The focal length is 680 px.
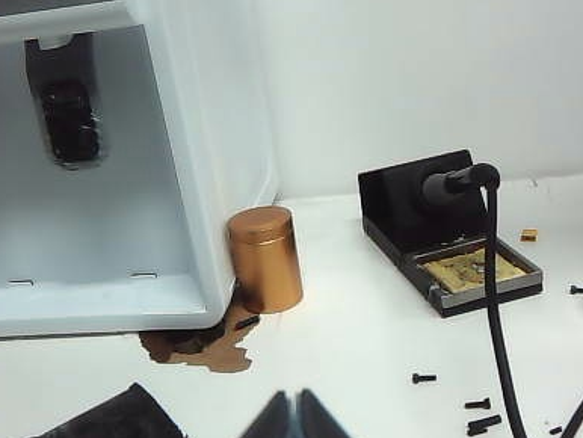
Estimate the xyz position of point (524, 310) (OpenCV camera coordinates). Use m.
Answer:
(0.150, 0.059, 0.444)

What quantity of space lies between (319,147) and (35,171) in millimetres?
303

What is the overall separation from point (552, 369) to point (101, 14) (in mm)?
320

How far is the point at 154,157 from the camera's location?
1.625ft

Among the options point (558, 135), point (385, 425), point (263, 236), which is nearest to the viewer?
point (385, 425)

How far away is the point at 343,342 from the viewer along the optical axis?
43.7 centimetres

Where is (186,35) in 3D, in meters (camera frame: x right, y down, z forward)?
(-0.067, -0.117, 0.439)

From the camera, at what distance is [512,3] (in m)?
0.63

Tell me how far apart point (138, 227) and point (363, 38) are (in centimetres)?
29.4

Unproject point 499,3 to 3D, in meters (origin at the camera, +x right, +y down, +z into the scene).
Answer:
(0.188, -0.195, 0.631)

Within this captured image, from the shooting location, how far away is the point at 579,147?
26.70 inches

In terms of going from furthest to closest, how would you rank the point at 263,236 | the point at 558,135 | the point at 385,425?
the point at 558,135 > the point at 263,236 > the point at 385,425

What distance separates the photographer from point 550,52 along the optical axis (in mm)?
644

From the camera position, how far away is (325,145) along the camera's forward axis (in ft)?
2.35

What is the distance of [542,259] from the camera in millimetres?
506

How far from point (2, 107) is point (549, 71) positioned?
48.0 centimetres

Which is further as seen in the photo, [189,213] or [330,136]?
[330,136]

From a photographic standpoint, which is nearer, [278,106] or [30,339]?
[30,339]

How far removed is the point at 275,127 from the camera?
713 mm

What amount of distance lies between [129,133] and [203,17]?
97mm

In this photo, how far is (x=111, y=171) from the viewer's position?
19.88 inches

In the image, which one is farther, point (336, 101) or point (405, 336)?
point (336, 101)

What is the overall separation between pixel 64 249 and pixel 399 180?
0.884 ft
